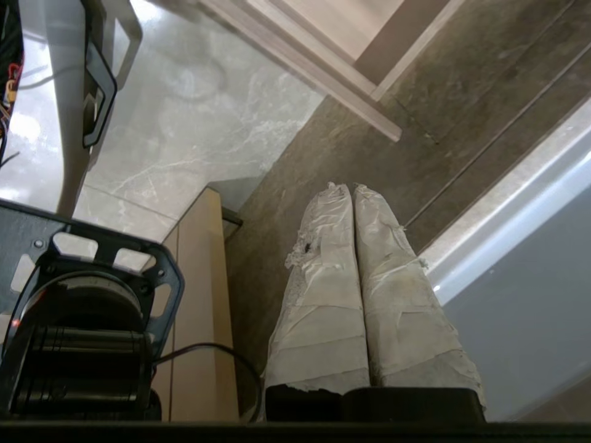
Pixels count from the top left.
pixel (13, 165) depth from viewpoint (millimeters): 739
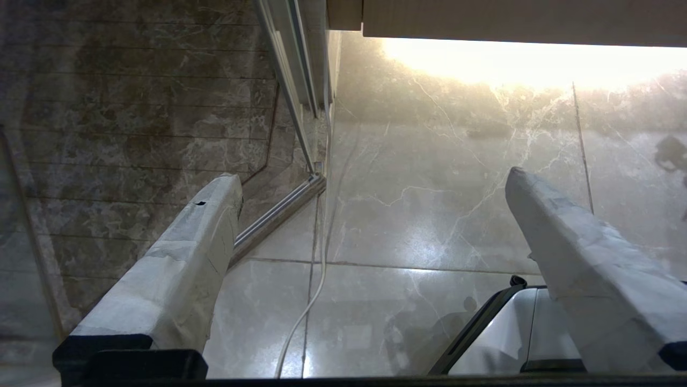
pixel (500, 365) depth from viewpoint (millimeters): 376
